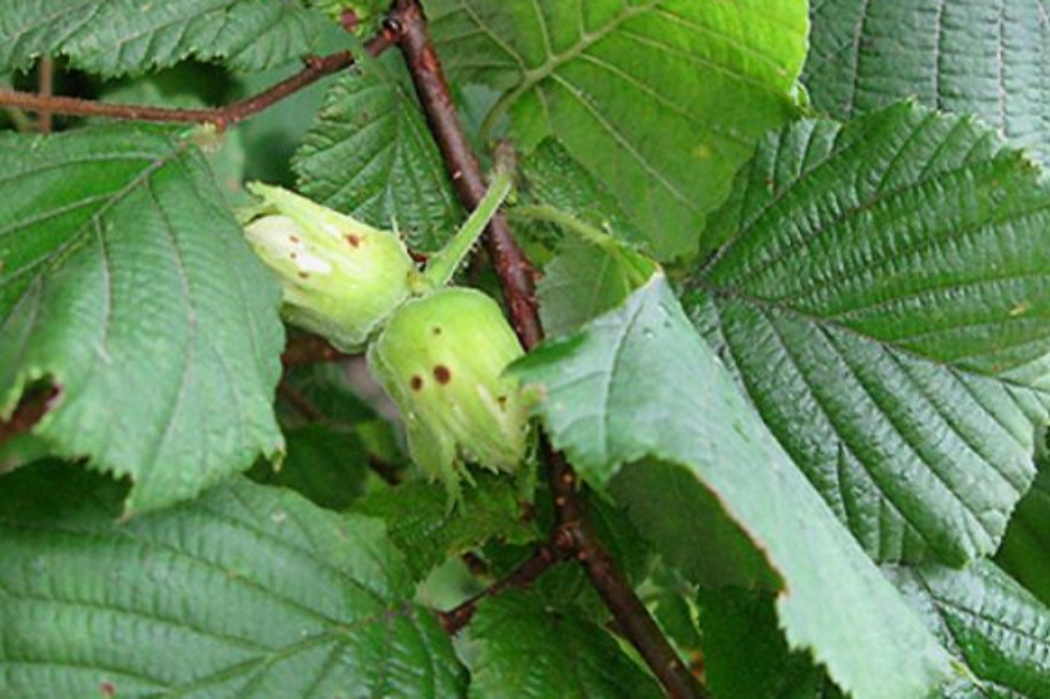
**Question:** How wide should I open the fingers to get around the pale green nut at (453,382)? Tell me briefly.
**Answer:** Best guess: 1.6 centimeters.

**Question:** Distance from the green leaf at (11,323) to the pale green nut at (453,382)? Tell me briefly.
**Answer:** It's about 5.0 centimeters.

